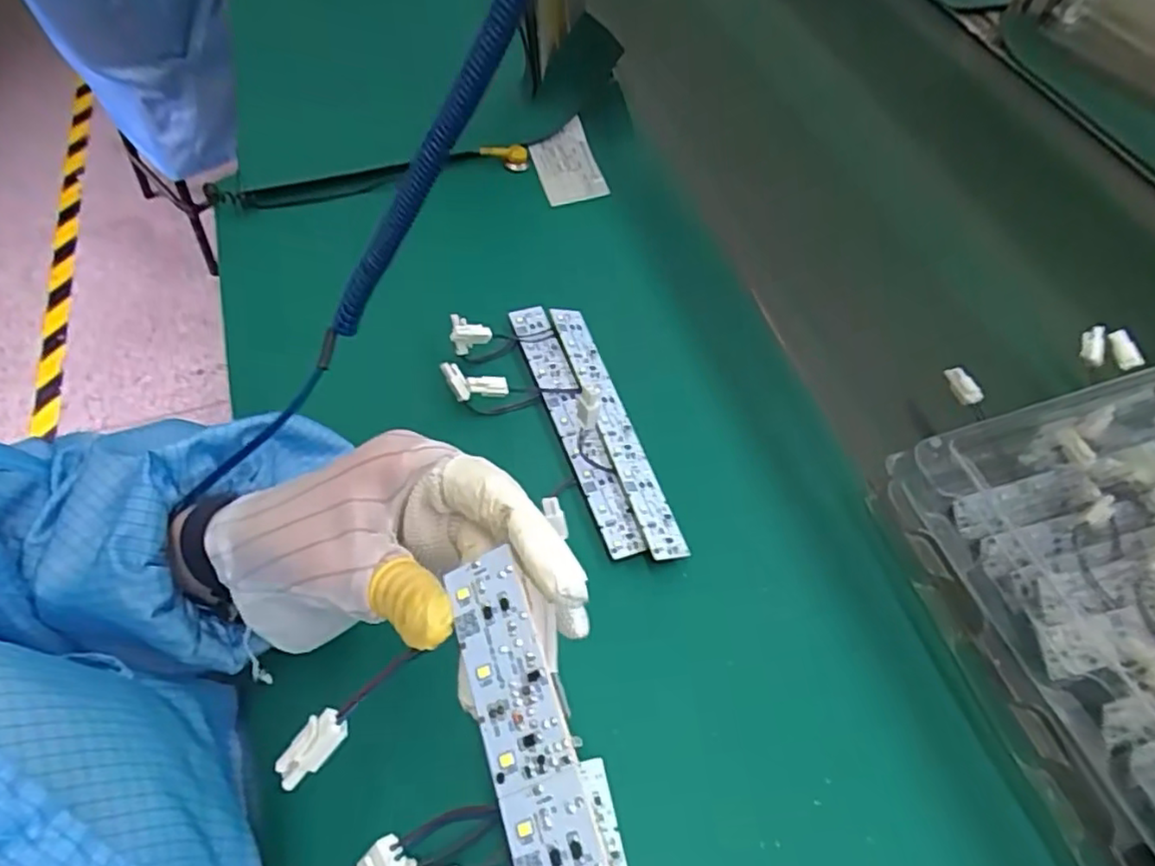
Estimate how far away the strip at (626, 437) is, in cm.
40.9
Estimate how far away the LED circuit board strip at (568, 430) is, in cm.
41.4
